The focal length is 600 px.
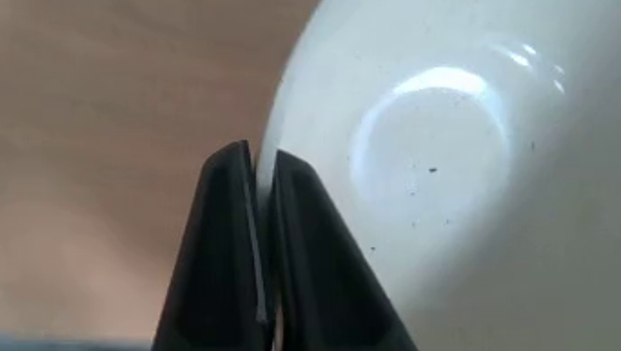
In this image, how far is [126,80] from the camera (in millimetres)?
213

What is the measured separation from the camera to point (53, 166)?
19.8cm

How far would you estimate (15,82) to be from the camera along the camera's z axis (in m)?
0.195

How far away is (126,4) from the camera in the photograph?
0.216 metres

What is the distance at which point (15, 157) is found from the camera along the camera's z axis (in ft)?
0.633

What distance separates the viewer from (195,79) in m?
0.224

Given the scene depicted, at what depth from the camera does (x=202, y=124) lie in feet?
0.735

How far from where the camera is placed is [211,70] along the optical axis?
0.746ft

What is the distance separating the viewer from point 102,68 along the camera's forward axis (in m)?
0.210
